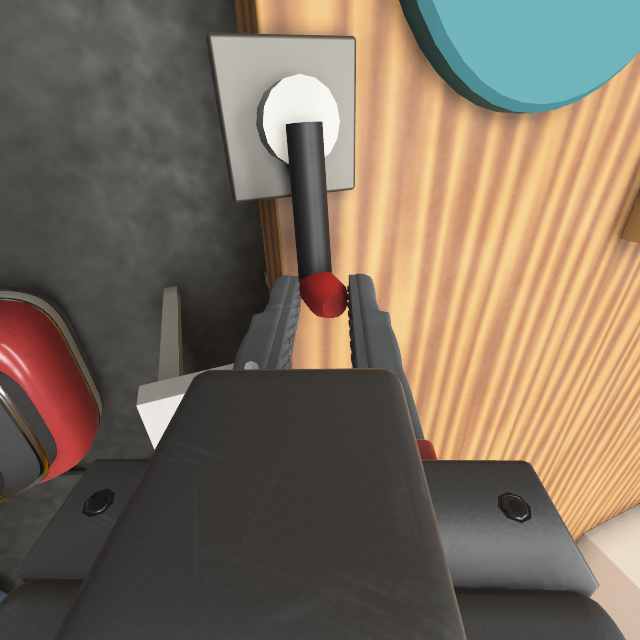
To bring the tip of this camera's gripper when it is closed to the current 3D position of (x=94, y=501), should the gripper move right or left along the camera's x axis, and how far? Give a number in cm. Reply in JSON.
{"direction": "left", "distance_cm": 3.9}

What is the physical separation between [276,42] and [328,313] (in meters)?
0.114

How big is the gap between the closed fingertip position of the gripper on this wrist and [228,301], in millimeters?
901

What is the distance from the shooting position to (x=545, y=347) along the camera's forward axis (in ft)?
1.080

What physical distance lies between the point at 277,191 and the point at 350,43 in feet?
0.228

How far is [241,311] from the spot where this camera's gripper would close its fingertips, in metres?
0.920

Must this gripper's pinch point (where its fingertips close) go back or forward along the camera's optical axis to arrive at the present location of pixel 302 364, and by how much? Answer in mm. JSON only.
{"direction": "forward", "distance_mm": 66}

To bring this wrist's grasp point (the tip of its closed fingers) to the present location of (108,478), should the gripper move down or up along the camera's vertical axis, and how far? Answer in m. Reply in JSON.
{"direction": "down", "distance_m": 0.043}

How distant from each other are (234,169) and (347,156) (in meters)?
0.056

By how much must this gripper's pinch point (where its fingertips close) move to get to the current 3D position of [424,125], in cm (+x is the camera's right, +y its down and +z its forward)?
(5.5, -9.1, 1.9)

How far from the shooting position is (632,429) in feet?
1.687

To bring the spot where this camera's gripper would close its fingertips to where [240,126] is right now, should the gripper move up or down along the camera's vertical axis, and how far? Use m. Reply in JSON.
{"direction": "up", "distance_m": 0.070}

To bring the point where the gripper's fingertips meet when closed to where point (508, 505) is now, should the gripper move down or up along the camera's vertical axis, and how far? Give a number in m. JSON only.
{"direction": "down", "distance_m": 0.043}

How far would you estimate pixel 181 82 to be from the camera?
29.52 inches

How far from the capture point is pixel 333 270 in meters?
0.209

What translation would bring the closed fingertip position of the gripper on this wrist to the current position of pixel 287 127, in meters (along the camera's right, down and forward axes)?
(-0.015, -0.064, -0.027)

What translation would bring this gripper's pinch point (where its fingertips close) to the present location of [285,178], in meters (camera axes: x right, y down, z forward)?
(-0.019, -0.054, -0.002)

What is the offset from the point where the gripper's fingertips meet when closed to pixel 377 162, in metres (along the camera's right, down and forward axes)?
(0.029, -0.071, 0.019)

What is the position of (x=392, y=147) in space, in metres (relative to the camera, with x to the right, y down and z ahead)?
(0.039, -0.093, 0.186)

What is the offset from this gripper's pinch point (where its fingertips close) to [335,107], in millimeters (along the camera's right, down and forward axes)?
(5, -76, -21)
